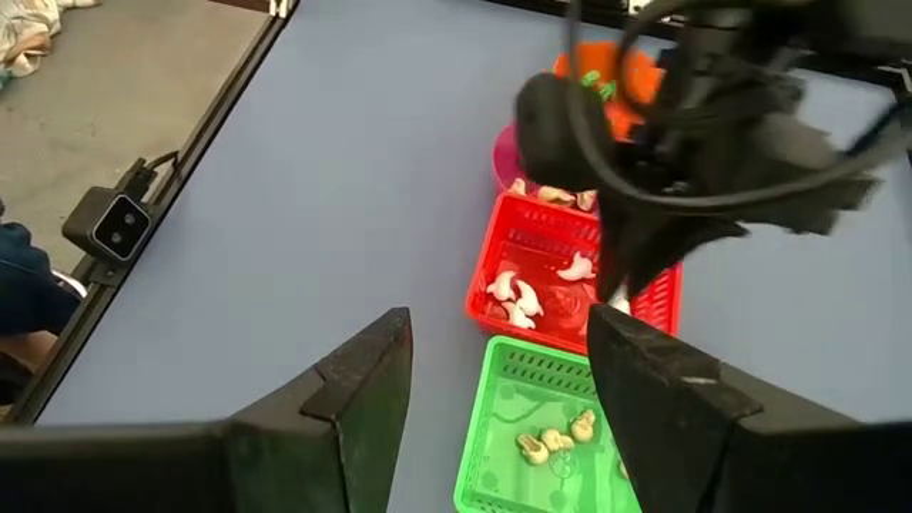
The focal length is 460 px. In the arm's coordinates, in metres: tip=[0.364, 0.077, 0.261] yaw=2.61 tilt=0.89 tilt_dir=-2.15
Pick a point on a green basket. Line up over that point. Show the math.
Green basket: at (502, 459)
Spot straight below the gripper: (450, 466)
Error right in the image ≈ 0.036 m
Error up in the image ≈ 0.005 m
Image right, in the arm's axes = (cos(yaw), sin(yaw)) = (cos(2.61), sin(2.61)) = (-0.862, 0.507)
Image up, in the arm's axes = (-sin(yaw), cos(yaw)) = (-0.507, -0.862)
Move = error right × image right + error up × image up = 0.036 × (-0.862, 0.507) + 0.005 × (-0.507, -0.862) = (-0.034, 0.014) m
Target = tip + move = (0.364, 0.077) + (-0.034, 0.014) = (0.330, 0.091) m
Distance to move = √((-0.034)² + 0.014²) = 0.037 m
Already lined up (within 0.02 m)? 0.037 ≥ 0.02, so no
